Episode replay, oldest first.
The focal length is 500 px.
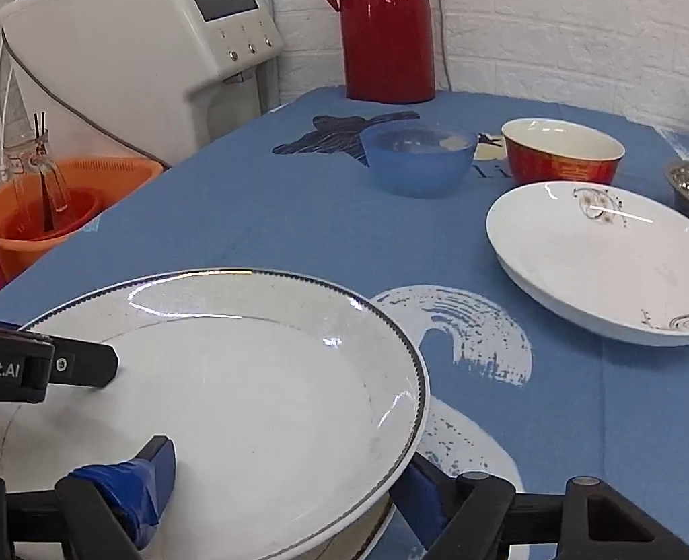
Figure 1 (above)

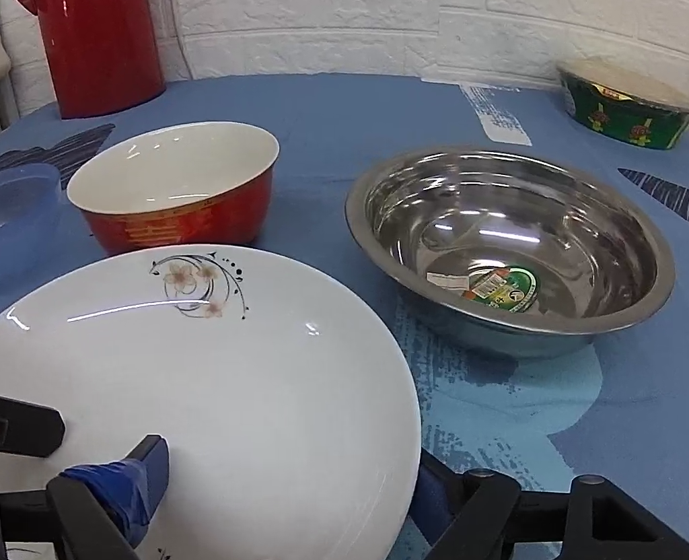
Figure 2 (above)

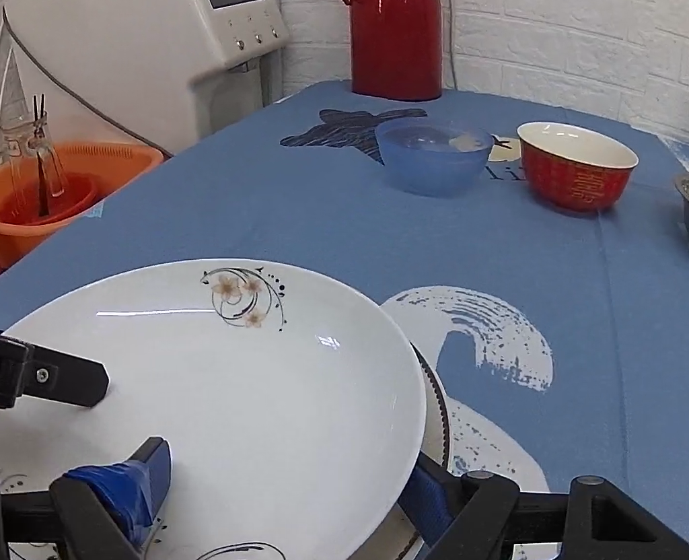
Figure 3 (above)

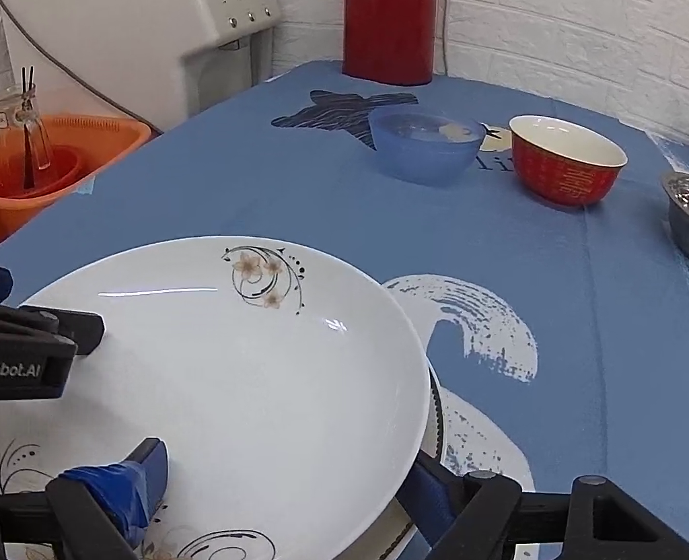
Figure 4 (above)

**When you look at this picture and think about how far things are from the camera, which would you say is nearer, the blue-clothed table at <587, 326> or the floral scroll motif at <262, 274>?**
The floral scroll motif.

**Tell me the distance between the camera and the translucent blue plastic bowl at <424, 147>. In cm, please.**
38.4 cm.

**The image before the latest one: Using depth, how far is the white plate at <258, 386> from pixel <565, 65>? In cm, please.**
74.2 cm.

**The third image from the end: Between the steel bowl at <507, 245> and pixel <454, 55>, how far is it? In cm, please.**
39.5 cm.

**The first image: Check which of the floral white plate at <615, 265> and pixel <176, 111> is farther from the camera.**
Pixel <176, 111>.

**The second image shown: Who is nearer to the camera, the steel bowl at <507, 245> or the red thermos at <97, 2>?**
The steel bowl.

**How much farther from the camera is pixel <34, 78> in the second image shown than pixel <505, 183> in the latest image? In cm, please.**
17.4 cm.

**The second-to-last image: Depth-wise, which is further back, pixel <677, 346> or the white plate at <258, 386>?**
Pixel <677, 346>.

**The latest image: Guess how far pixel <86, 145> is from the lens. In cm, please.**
75.2 cm.

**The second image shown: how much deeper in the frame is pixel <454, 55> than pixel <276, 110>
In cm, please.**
8.8 cm.

